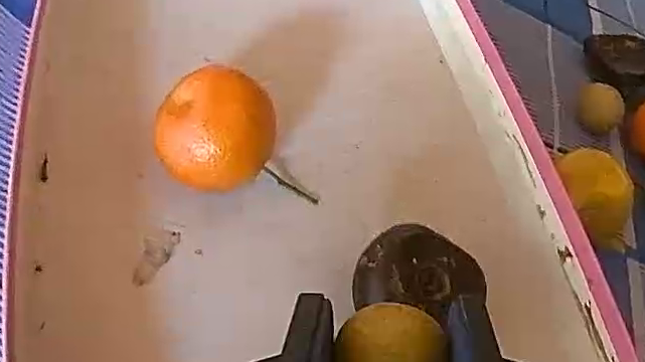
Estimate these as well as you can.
In a horizontally flipped copy of this photo, is the small round yellow-green fruit seen at (388,345) to the right or left of the orange seen at (215,118)? Answer: Left.
If this photo were rotated 90 degrees counterclockwise, would the small round yellow-green fruit seen at (388,345) be below or above the orange seen at (215,118)? Answer: Above.
Taking the top-left corner as the origin, which would have the minimum y pixel coordinate, the orange seen at (215,118) or the small round yellow-green fruit seen at (388,345)? Answer: The orange.
To touch the small round yellow-green fruit seen at (388,345), would the camera have to travel farther than the orange seen at (215,118) is from it? Answer: No.
Taking image rows numbered from the top, is the row of the small round yellow-green fruit seen at (388,345) minus the row of the orange seen at (215,118) positive or negative? Answer: Positive.
